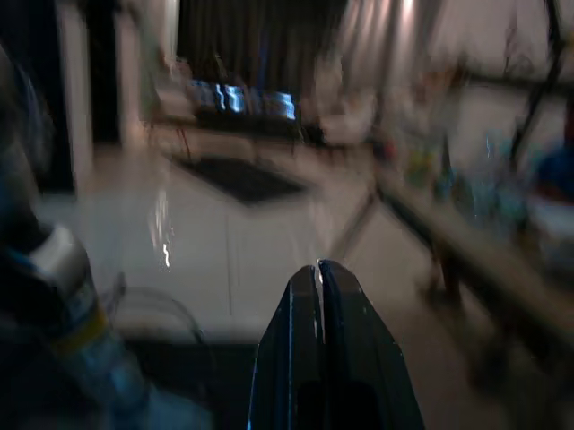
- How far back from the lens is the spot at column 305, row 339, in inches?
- About 3.0 in.
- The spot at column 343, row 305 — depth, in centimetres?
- Maybe 8.1 cm.
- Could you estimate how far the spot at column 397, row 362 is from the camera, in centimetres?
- 7.4 cm.
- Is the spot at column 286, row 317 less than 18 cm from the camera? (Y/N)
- Y
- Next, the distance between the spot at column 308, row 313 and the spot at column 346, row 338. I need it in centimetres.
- roughly 1.1 cm
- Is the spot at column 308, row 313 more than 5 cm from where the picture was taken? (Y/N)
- Y
